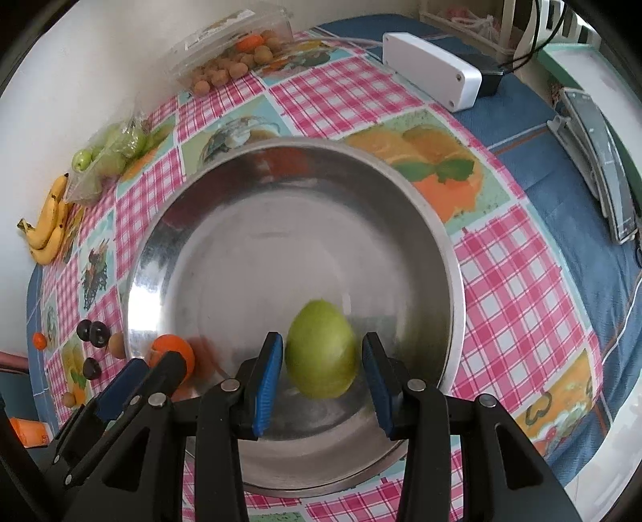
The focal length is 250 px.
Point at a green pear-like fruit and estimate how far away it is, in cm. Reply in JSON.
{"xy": [321, 349], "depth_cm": 11.5}
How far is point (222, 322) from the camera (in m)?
0.16
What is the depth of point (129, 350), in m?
0.14
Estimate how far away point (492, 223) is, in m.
0.14
